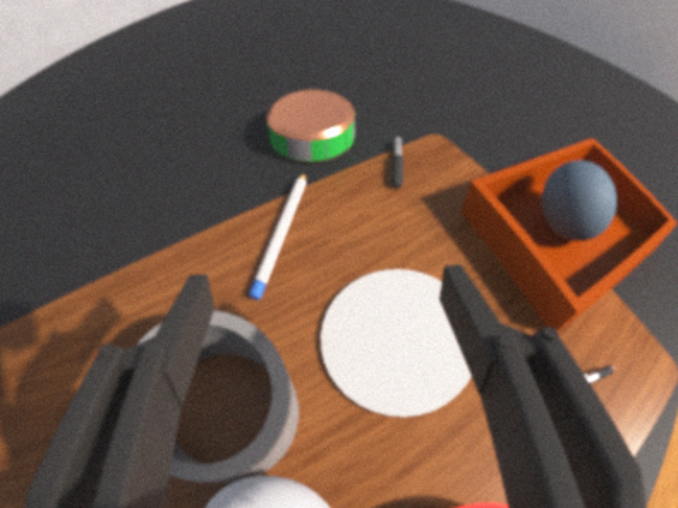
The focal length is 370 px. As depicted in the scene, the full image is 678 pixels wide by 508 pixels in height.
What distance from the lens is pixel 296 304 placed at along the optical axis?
252mm

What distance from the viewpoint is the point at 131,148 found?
0.358m

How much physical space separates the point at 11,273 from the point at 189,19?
616 millimetres

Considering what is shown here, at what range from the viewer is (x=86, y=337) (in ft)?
0.751

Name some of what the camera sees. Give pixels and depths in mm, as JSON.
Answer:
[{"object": "coaster", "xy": [393, 345], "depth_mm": 231}, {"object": "bolt", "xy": [599, 374], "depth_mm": 204}, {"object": "pen", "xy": [277, 241], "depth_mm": 273}, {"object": "plug", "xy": [397, 165], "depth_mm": 318}]

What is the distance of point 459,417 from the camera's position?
20.6 cm

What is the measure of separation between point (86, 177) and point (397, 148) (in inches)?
13.06

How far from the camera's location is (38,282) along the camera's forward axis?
255mm

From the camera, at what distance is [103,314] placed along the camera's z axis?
241 millimetres

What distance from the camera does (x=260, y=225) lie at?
29.2 centimetres

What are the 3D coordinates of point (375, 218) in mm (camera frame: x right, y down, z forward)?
(29, -28, 297)

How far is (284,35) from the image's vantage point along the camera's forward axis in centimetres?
52.8

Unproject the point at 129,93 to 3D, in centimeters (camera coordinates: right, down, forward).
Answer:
(-30.0, -22.2, 43.3)

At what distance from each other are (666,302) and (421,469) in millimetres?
266
